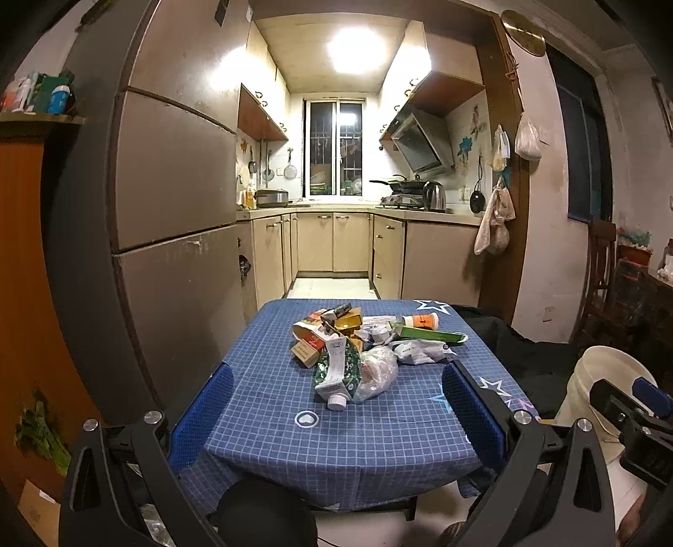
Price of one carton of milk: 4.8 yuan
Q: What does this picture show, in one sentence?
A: A wide-angle view of a home kitchen with a cloth-covered table in front, holding a pile of packaging and bags, and dark gripper arms along the bottom edge.
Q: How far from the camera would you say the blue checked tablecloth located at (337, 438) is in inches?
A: 12.4 inches
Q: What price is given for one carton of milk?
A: 4.8 yuan
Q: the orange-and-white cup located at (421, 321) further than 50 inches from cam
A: no
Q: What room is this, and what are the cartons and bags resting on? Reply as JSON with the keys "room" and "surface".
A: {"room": "kitchen", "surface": "table with a blue checked tablecloth"}
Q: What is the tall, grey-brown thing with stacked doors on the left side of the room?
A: A fridge
